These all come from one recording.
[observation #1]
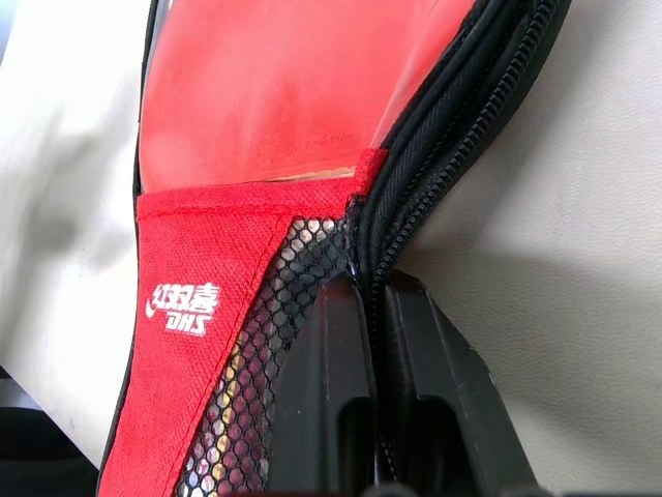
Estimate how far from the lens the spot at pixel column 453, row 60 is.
0.079 metres
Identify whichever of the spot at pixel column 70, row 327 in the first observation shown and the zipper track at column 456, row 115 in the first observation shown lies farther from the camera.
the spot at pixel column 70, row 327 in the first observation shown
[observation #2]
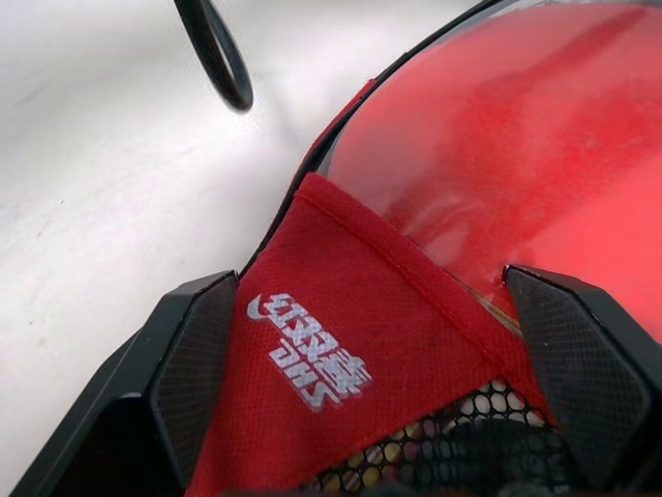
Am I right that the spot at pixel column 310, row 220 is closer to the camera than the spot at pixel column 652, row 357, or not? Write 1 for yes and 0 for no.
0
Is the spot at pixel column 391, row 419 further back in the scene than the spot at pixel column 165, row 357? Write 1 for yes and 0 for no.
1
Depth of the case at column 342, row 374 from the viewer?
0.090 metres
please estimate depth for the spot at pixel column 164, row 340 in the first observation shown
0.124 metres
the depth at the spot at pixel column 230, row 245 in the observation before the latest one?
0.117 metres
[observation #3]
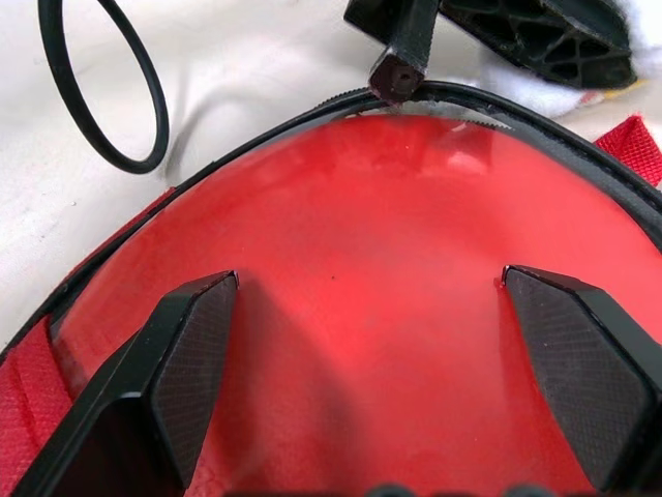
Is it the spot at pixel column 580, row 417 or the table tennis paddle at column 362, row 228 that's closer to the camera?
the spot at pixel column 580, row 417
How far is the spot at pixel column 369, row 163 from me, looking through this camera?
0.123 metres
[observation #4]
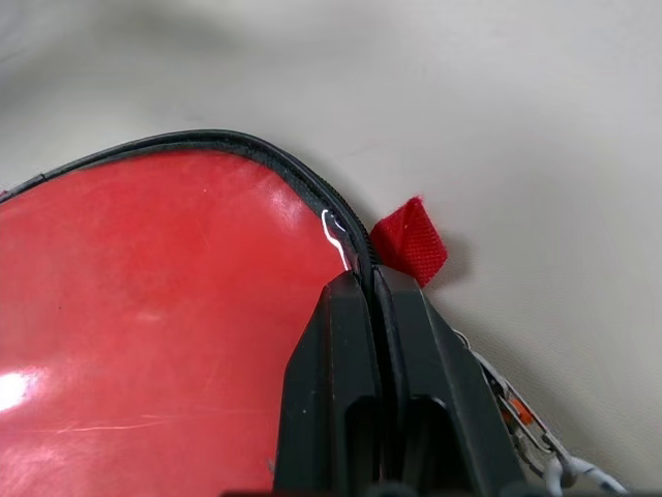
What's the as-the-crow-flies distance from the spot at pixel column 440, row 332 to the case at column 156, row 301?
0.088 metres
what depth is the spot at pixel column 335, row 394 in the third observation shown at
0.092 metres
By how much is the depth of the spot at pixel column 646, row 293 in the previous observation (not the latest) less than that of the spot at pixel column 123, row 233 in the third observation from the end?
0.052 metres
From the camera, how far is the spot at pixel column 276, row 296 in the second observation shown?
0.103 metres
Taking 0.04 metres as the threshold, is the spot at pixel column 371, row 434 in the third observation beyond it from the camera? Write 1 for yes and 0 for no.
1
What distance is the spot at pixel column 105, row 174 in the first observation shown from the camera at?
0.259 metres
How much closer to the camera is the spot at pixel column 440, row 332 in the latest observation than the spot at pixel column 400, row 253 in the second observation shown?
0.035 metres
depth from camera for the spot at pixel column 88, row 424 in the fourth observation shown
0.114 metres
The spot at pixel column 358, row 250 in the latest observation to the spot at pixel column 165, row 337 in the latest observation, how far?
0.062 metres
